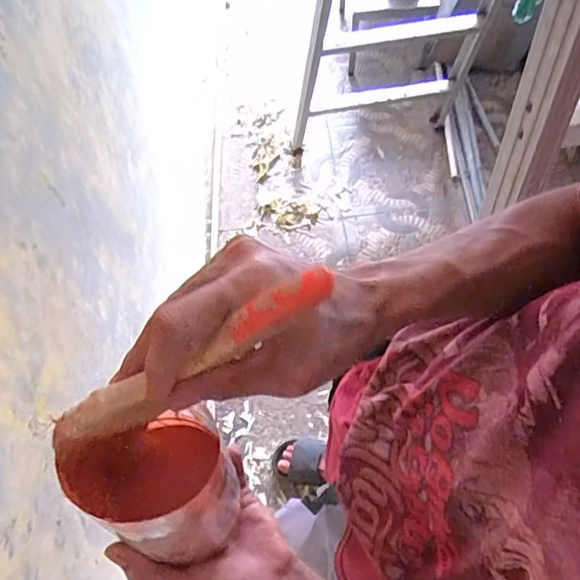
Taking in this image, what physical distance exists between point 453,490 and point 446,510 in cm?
1.9

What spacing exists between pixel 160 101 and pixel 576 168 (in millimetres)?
1609

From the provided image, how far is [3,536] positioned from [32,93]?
0.472 metres

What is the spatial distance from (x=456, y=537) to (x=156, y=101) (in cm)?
178.6

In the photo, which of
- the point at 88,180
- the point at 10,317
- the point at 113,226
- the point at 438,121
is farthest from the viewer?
the point at 438,121

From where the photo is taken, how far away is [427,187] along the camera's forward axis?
173.4 centimetres

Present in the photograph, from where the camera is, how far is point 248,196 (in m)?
1.794

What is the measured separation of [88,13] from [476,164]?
1337 mm

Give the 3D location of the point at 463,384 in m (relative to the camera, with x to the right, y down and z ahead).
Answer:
(0.118, 0.064, 0.353)

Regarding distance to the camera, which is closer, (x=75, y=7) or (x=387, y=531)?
(x=387, y=531)

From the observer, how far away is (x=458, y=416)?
34.2cm

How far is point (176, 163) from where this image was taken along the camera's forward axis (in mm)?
1733

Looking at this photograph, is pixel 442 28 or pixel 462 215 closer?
pixel 442 28

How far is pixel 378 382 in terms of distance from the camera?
0.446m

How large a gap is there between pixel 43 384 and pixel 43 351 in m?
0.036

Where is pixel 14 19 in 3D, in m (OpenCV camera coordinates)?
(-0.305, -0.299, 0.581)

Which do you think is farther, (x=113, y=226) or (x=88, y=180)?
(x=113, y=226)

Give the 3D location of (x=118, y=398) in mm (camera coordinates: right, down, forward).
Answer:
(-83, 53, 252)

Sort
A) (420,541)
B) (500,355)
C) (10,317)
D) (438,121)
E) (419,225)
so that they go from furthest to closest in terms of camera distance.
(438,121) → (419,225) → (10,317) → (420,541) → (500,355)

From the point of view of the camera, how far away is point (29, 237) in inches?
22.12

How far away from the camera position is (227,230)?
5.834ft

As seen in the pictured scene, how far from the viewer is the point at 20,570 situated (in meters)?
0.472

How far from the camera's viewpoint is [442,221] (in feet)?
5.550
